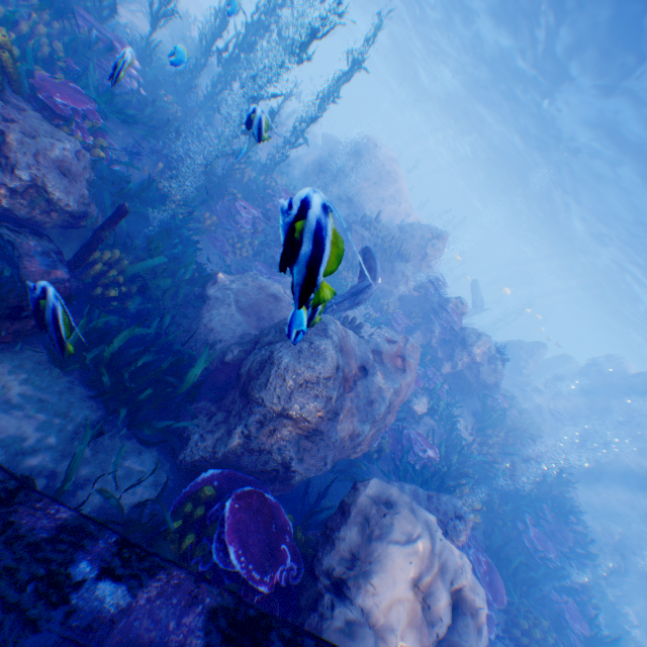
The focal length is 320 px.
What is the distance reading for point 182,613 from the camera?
223 centimetres

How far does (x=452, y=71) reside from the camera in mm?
24844

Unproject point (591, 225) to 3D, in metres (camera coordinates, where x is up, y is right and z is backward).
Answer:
(7.14, 19.65, -23.69)

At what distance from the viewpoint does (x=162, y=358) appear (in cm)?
490

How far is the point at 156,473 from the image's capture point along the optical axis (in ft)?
13.6

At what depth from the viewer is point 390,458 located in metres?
9.09

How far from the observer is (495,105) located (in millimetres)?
22797

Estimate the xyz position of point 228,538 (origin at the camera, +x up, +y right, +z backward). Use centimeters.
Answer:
(-224, -99, -338)

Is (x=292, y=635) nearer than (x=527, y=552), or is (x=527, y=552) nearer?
(x=292, y=635)

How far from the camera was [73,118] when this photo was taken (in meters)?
5.55

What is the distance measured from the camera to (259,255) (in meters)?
10.9

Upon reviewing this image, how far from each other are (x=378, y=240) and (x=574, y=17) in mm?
10569

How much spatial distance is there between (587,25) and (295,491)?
719 inches

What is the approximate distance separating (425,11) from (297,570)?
30530 millimetres

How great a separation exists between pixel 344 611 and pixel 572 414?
79.2 ft

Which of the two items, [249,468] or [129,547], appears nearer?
[129,547]

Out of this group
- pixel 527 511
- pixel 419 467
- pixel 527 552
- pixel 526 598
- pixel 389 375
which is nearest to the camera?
pixel 389 375

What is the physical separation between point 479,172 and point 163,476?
46.0 m

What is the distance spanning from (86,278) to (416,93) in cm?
4470

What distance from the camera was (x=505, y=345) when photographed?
2397cm

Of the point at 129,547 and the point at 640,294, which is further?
the point at 640,294

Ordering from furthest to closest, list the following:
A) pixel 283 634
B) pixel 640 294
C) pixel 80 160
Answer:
pixel 640 294
pixel 80 160
pixel 283 634

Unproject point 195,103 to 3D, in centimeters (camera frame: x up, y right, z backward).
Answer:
(863, -502, -1270)
